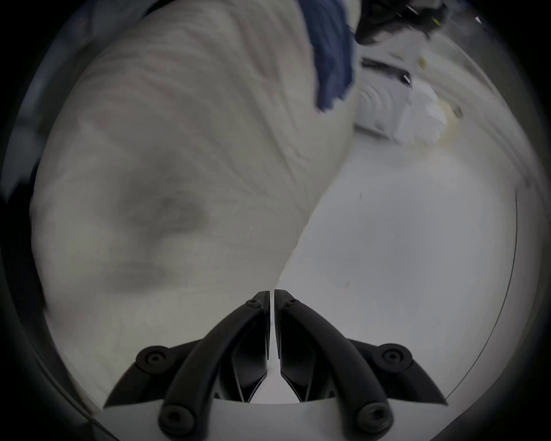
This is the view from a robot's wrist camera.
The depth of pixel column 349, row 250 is 108.8 cm.
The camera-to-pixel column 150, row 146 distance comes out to 14.7 cm.
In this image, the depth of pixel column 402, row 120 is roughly 83.7 cm.
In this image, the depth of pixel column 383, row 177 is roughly 111.1 cm.
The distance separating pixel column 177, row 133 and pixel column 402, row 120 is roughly 144.0 cm.
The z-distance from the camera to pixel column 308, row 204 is 88.7 cm.
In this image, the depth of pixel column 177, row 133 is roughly 16.9 cm.
